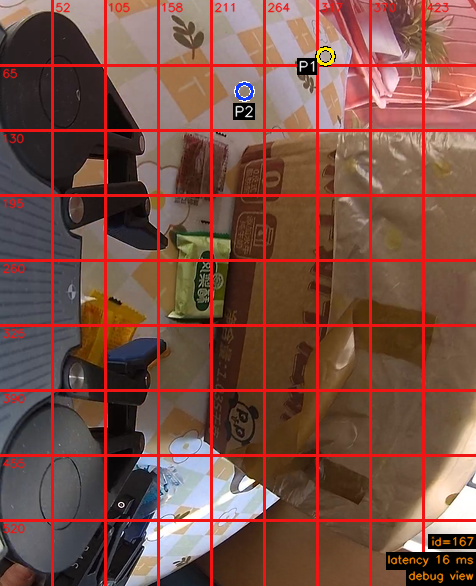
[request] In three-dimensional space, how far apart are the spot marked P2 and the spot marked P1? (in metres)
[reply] Roughly 0.210 m in a straight line.
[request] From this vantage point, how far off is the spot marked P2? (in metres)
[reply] Close to 0.223 m.
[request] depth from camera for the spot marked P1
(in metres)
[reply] That's 0.298 m.
